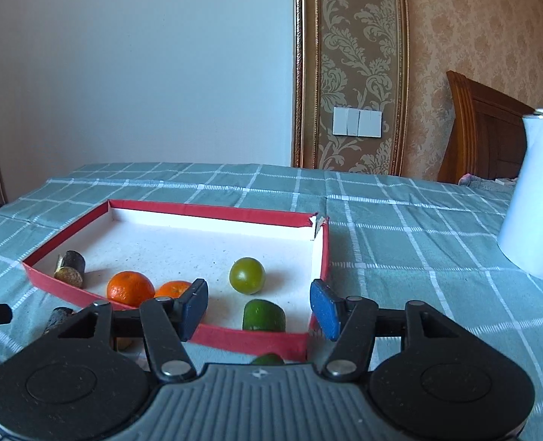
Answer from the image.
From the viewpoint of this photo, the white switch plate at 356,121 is 845 mm away.
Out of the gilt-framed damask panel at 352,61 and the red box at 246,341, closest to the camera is the red box.
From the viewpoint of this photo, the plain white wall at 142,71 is 760 mm away.
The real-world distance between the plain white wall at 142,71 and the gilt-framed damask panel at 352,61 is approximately 679 mm.
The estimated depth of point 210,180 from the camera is 576 mm.
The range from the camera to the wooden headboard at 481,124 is 849 mm.
